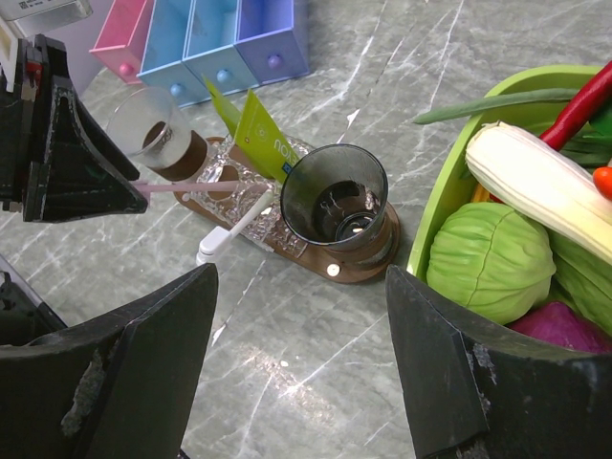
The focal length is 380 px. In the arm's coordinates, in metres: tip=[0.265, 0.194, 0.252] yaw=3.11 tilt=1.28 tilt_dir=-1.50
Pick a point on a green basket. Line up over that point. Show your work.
Green basket: at (451, 191)
Where the gripper would land: (395, 337)
Gap right in the picture ≈ 0.067 m
Gap up in the picture ≈ 0.113 m
Picture right, in the arm's axes = (cos(yaw), sin(yaw)) = (cos(3.11), sin(3.11)) = (-1.000, 0.032)
Picture up, in the arm's axes = (-sin(yaw), cos(yaw)) = (-0.032, -1.000)
Move = gap right * picture right + gap up * picture up = 0.067 * (-1.000, 0.032) + 0.113 * (-0.032, -1.000) = (-0.071, -0.111) m
Target = tip + move = (0.265, 0.194) + (-0.071, -0.111) = (0.194, 0.083) m
Distance to move = sqrt((-0.071)^2 + (-0.111)^2) = 0.132 m
Already lined up (within 0.02 m)? 0.132 >= 0.02, so no
